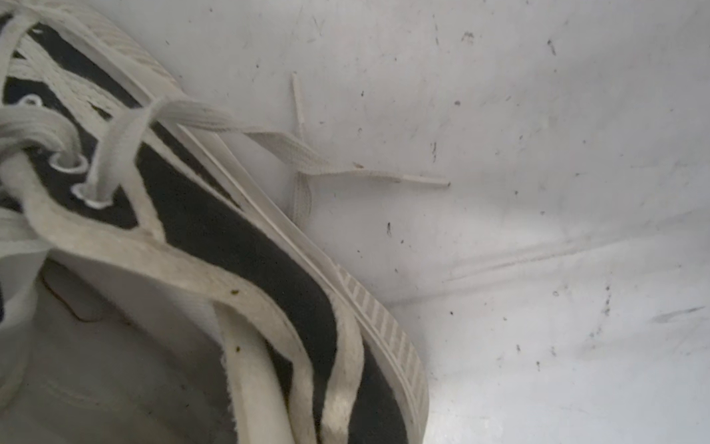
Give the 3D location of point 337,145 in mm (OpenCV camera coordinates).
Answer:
(-7, -27, 170)

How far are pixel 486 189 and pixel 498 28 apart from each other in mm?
52

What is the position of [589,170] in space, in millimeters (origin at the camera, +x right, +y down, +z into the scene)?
(82, -17, 166)

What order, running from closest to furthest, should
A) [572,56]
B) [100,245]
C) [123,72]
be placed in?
1. [100,245]
2. [123,72]
3. [572,56]

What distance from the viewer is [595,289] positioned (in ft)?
0.562

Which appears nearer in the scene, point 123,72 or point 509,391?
point 123,72

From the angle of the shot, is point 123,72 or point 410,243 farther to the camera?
point 410,243

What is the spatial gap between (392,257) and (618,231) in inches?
3.16

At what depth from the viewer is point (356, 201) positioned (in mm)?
172

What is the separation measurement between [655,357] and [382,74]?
0.139 m

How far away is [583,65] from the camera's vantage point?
162 millimetres

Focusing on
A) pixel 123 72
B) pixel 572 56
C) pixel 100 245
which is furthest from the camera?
pixel 572 56

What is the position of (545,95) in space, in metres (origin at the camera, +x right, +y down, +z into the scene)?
(0.066, -0.041, 0.164)

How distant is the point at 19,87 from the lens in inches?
5.29

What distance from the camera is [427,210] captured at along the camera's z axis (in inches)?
6.73

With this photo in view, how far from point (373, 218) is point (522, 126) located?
0.061 metres

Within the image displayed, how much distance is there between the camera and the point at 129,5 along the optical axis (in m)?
0.167

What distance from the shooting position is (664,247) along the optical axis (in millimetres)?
168

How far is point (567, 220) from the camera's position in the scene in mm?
169

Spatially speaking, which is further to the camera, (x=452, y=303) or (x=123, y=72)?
(x=452, y=303)

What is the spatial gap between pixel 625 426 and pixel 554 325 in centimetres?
4.5

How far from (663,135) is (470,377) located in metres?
0.105

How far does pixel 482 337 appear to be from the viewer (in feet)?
0.578
